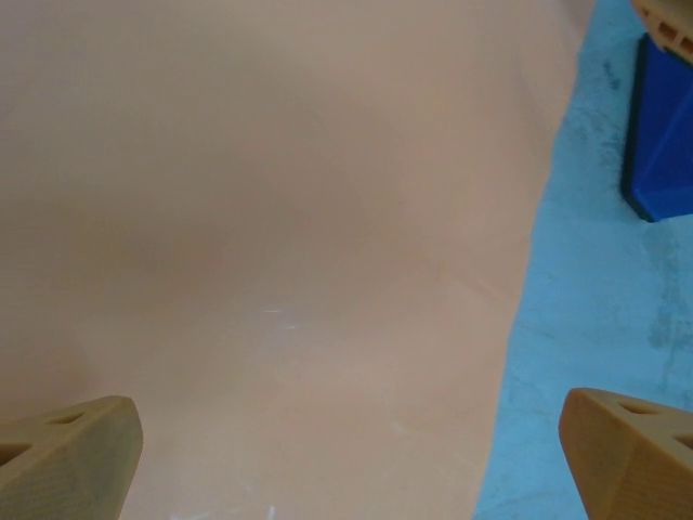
Is the point at 483,472 farther from the camera than the point at 151,458? Reply YES or NO.
=> YES
How far away does the point at 52,131 sit from the point where this was shot in centimeters?
=> 10.1 centimeters
Which is nearer to the camera, would you say: the point at 63,47 or the point at 429,358?
=> the point at 63,47
How far off is the point at 410,126 from whoever took this picture in centimeters?
=> 17.9 centimeters
Checking: how far is the point at 483,472 from the point at 52,131 in centimeters?
=> 22.4 centimeters
